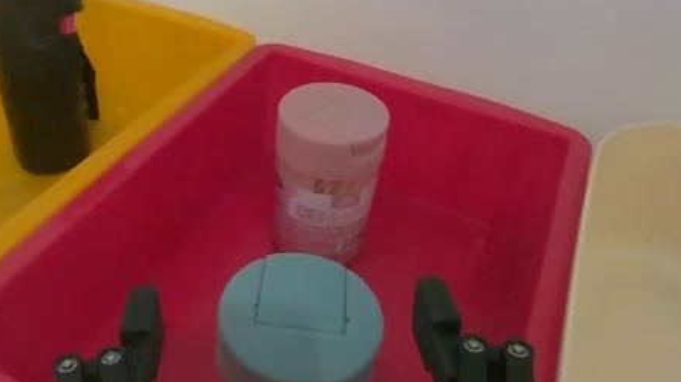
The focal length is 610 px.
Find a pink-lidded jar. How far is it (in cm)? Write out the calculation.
Location: (330, 141)
Edges: (277, 163), (376, 178)
Apparent span = √((376 − 277)² + (178 − 163)²) = 100 px
Actual span ≈ 4.5 cm
Distance from the camera = focal length × actual span / apparent span = 610 × 4.5 / 100 = 27.4 cm
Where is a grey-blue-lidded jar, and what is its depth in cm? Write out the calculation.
Location: (299, 321)
Edges: (219, 334), (381, 340)
Apparent span = √((381 − 219)² + (340 − 334)²) = 162 px
Actual span ≈ 4.7 cm
Distance from the camera = focal length × actual span / apparent span = 610 × 4.7 / 162 = 17.7 cm
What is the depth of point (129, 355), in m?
0.153
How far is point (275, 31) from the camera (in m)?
0.449
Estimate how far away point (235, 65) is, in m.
0.326
